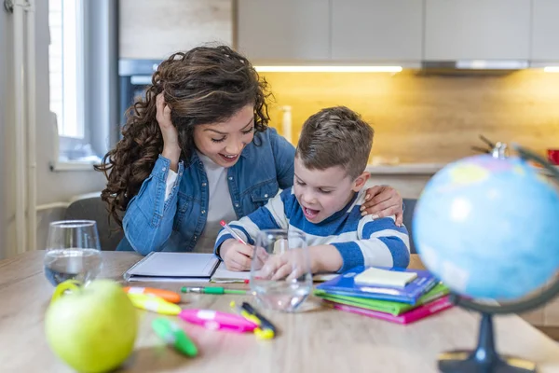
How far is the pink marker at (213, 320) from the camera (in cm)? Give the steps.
Edges: (178, 314), (257, 327)
Real size parallel to the image plane ≈ 10.7 cm
Apparent size = √((257 - 178)² + (327 - 314)²) = 80 px
Focal length ≈ 540 px
Distance from the camera = focal length × real size / apparent size = 540 × 10.7 / 80 = 72.2 cm
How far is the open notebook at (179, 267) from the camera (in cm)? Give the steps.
Edges: (125, 271), (250, 273)
Real size parallel to the image plane ≈ 25.1 cm
Apparent size = √((250 - 125)² + (273 - 271)²) = 125 px
Distance from the camera = focal length × real size / apparent size = 540 × 25.1 / 125 = 108.4 cm
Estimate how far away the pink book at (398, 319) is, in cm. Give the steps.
Edges: (335, 308), (450, 300)
Real size parallel to the image plane ≈ 17.0 cm
Apparent size = √((450 - 335)² + (308 - 300)²) = 115 px
Distance from the camera = focal length × real size / apparent size = 540 × 17.0 / 115 = 79.8 cm
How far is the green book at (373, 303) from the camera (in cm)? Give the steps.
Edges: (315, 295), (448, 292)
Real size parallel to the image plane ≈ 20.1 cm
Apparent size = √((448 - 315)² + (295 - 292)²) = 133 px
Distance from the camera = focal length × real size / apparent size = 540 × 20.1 / 133 = 81.6 cm
